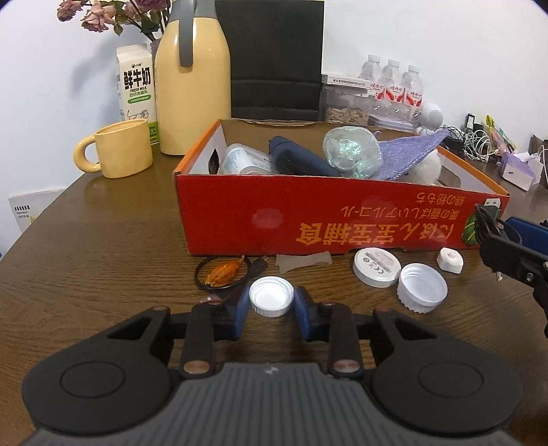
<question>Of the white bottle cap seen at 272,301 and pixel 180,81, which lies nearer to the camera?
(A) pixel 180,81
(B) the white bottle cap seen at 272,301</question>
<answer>B</answer>
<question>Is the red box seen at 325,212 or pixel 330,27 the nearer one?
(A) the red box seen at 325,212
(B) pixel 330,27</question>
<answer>A</answer>
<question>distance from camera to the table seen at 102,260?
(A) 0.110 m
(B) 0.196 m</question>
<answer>B</answer>
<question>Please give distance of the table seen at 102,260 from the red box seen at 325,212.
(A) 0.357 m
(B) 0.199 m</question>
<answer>B</answer>
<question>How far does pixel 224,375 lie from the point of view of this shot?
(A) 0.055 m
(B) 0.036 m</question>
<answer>A</answer>
